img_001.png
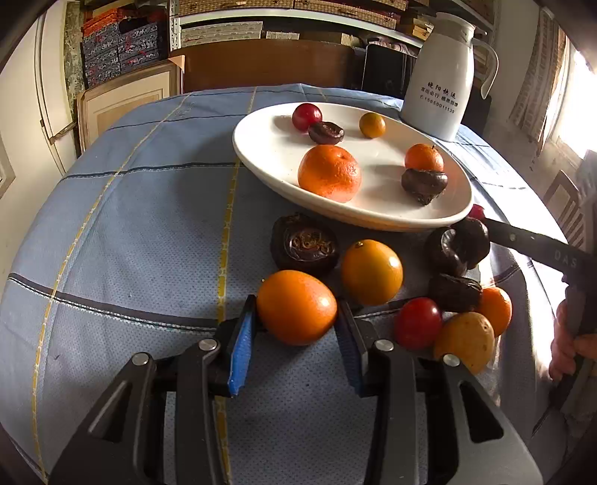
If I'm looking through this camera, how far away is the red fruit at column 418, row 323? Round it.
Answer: Around 11 centimeters.
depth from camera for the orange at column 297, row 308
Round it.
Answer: Around 10 centimeters.
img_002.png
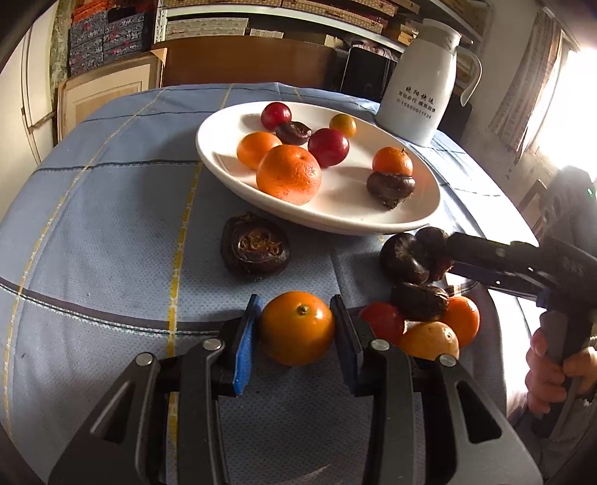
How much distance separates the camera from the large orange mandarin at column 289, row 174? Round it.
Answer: Around 14 centimeters.
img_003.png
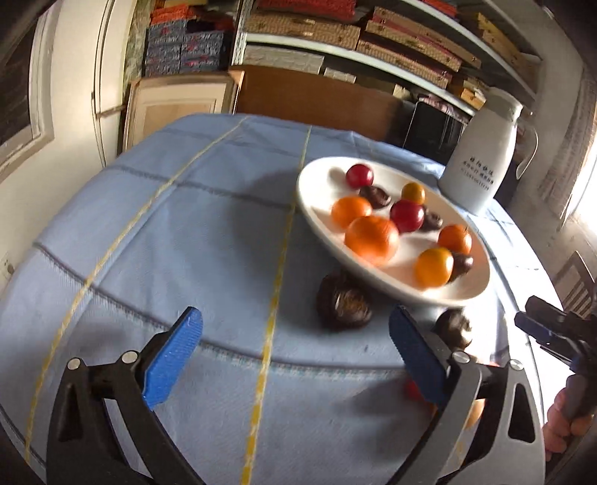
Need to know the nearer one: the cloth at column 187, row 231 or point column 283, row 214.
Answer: The cloth at column 187, row 231.
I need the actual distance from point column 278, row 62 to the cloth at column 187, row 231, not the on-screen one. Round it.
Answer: Around 111 centimeters.
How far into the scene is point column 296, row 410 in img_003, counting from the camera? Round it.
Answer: Around 11 centimeters.
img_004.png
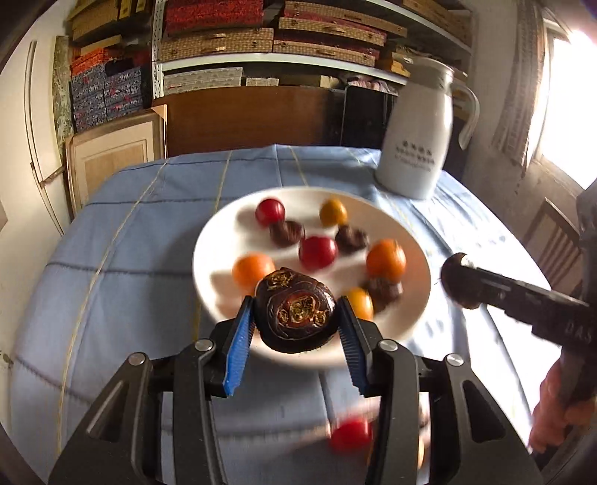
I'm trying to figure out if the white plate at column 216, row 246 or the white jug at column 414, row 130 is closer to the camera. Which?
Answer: The white plate.
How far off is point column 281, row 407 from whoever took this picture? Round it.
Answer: Around 15 centimeters.
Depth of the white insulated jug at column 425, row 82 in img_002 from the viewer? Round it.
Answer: Around 31 centimeters.
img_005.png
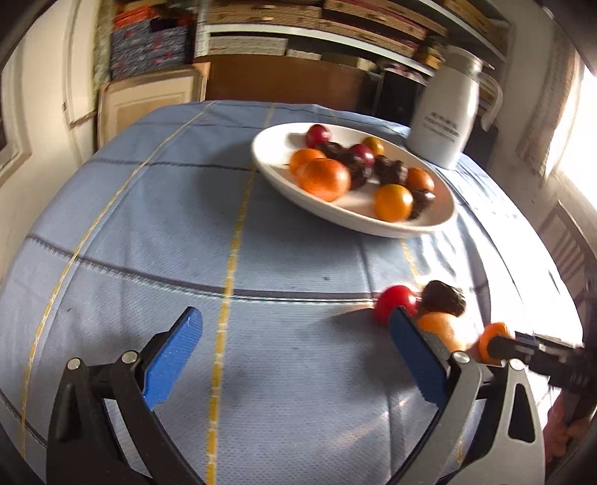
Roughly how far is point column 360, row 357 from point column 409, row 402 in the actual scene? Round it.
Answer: Around 5 centimeters.
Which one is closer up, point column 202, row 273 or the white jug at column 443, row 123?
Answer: Point column 202, row 273.
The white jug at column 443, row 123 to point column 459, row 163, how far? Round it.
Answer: Around 18 centimeters.
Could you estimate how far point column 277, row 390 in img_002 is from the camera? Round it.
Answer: Around 10 centimeters.
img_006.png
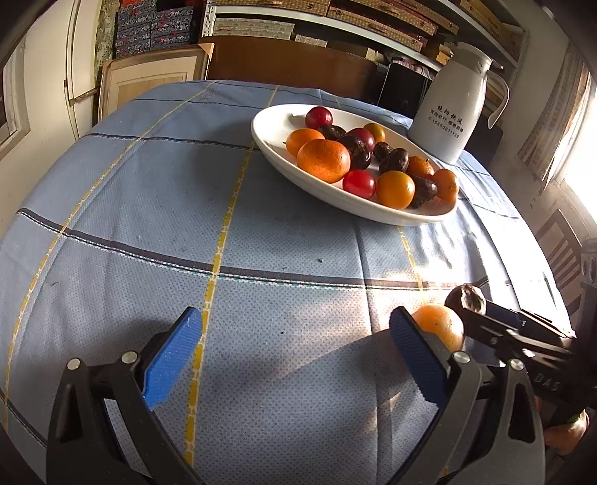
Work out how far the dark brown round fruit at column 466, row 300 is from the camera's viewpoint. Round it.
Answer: Around 13 centimeters.
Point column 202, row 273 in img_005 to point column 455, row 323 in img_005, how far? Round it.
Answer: Around 18 centimeters.
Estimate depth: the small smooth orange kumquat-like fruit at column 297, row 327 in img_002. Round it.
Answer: Around 9 centimeters.
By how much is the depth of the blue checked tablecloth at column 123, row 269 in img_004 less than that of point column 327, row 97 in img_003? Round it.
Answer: 72 centimeters.
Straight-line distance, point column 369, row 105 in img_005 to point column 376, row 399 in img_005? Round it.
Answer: Around 129 centimeters.
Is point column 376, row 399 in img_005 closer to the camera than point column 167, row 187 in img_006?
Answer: Yes.
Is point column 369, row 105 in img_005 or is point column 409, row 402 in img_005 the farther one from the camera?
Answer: Point column 369, row 105 in img_005.
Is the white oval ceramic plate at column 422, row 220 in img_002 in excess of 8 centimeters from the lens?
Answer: Yes.
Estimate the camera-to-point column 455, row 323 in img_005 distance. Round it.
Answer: Around 12 centimeters.
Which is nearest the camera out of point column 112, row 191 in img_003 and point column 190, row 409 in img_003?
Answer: Point column 190, row 409 in img_003.
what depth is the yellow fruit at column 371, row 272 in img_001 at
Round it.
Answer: Around 11 centimeters.
